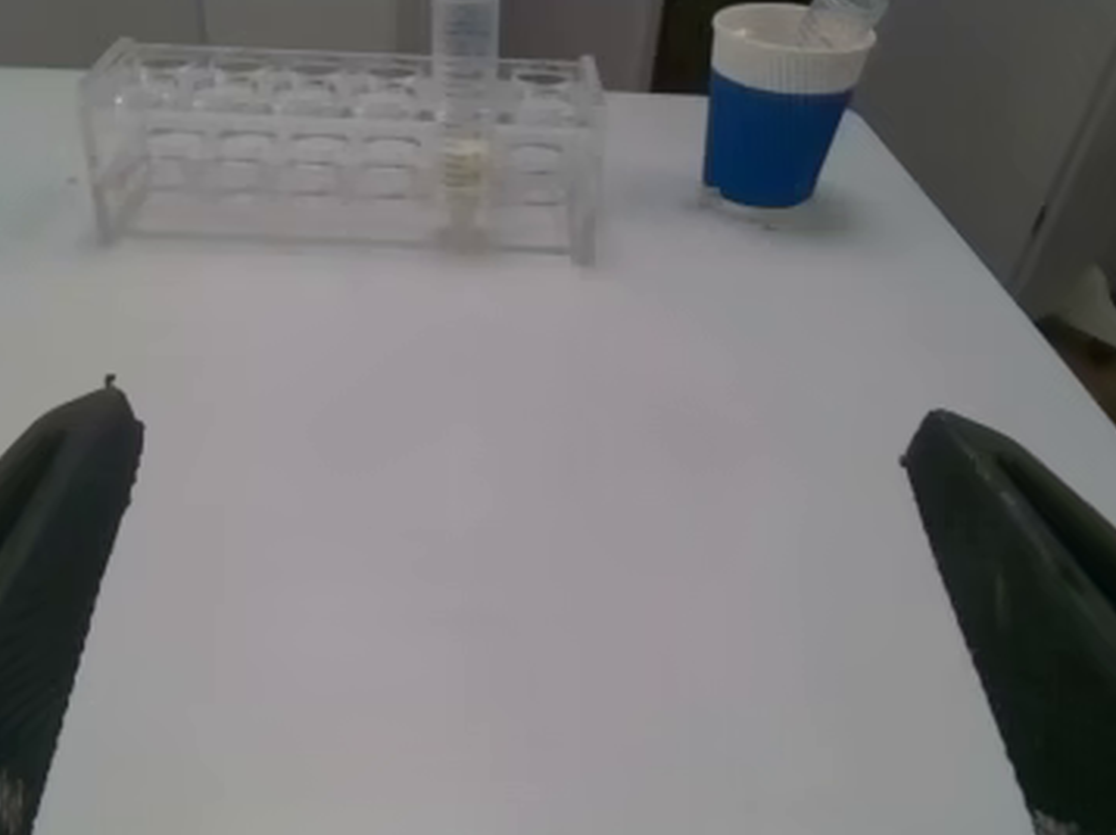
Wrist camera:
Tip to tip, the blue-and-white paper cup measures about 10.0 centimeters.
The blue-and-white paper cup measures 6.5 centimeters across.
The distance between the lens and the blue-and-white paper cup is 47.8 centimeters.
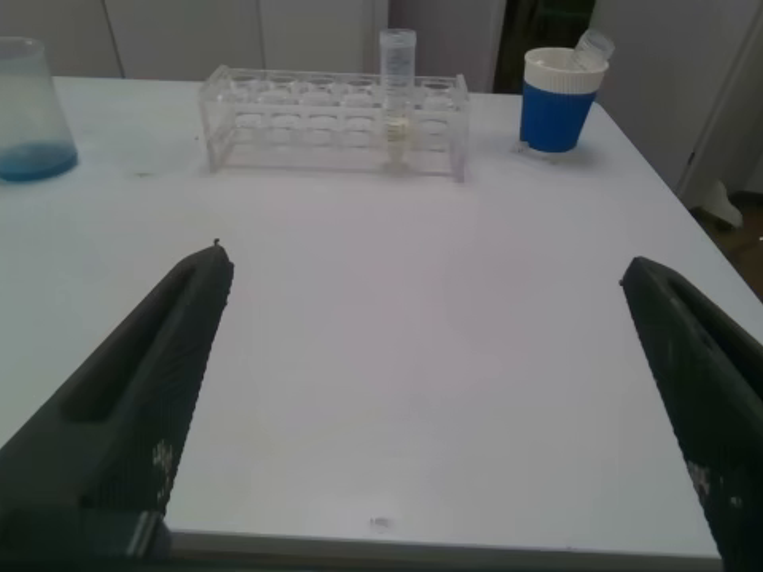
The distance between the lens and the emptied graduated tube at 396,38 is 42.7 centimeters.
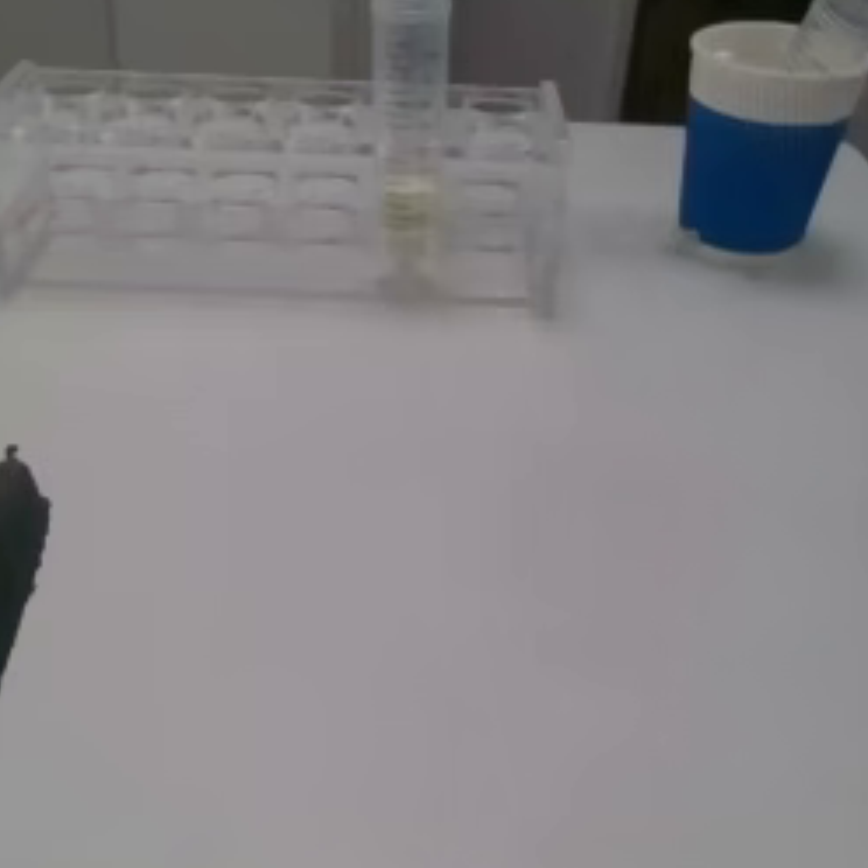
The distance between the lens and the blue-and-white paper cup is 47.2 centimeters.
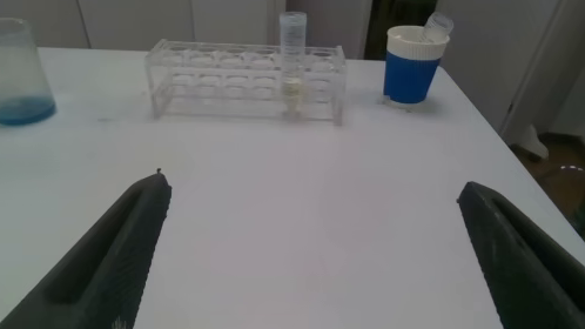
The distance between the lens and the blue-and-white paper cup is 47.3 centimeters.
